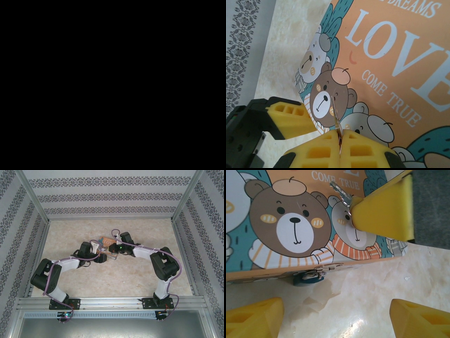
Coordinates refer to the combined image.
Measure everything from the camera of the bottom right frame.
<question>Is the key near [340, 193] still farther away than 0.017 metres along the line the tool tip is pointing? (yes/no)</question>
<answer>Yes</answer>
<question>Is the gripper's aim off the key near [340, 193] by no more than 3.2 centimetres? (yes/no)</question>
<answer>No</answer>
